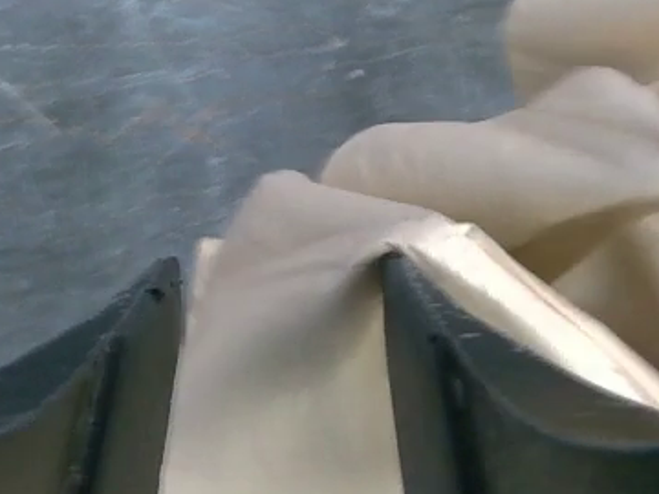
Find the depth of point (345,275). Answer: From the viewpoint of this photo, point (345,275) is 15.3 cm away.
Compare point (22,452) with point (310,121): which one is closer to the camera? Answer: Of point (310,121) and point (22,452), the one nearer the lens is point (22,452).
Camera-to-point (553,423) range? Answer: The camera is separated from point (553,423) by 7.1 cm.
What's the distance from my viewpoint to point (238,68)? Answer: Relative to the camera, point (238,68) sits at a depth of 42.7 cm.
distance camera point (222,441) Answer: The depth of point (222,441) is 16.2 cm.
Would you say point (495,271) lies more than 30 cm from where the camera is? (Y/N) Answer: N
